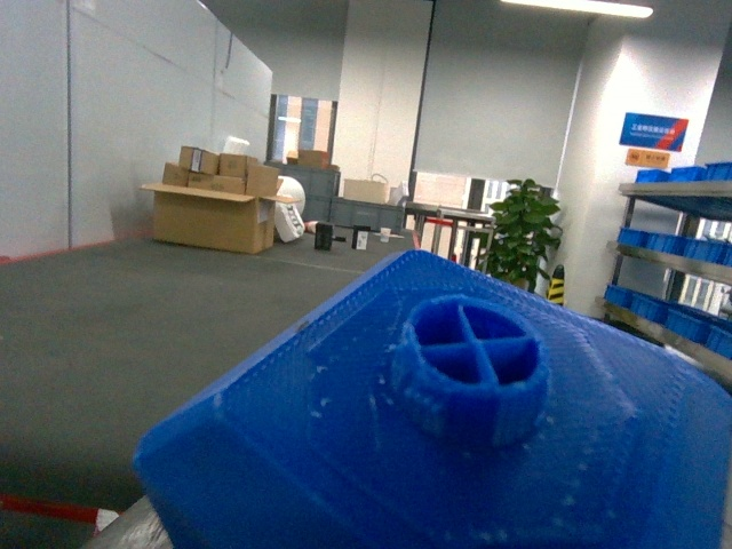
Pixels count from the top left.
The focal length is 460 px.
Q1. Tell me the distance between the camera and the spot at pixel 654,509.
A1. Approximately 6.3 centimeters.

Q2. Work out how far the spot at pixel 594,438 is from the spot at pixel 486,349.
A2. roughly 2.0 centimeters

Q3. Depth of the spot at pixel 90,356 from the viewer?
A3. About 82.0 centimeters from the camera.

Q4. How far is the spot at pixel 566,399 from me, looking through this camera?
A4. Around 7.4 centimeters.

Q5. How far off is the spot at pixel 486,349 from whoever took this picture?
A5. The camera is 7.7 centimeters from the spot at pixel 486,349.

